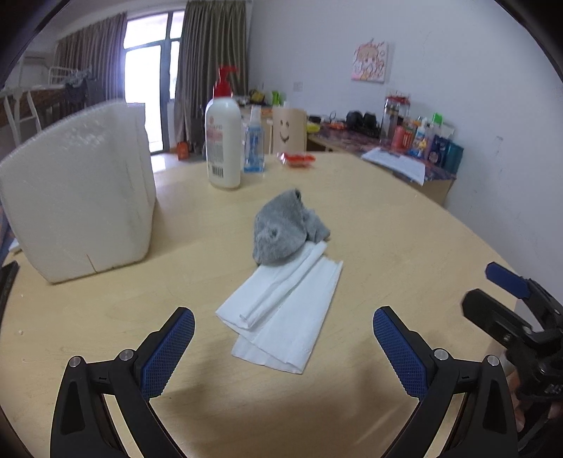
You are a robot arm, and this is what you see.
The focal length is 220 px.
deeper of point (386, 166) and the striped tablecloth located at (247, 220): not in this picture
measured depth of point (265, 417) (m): 0.103
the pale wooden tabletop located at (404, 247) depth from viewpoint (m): 0.255
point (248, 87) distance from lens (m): 2.687
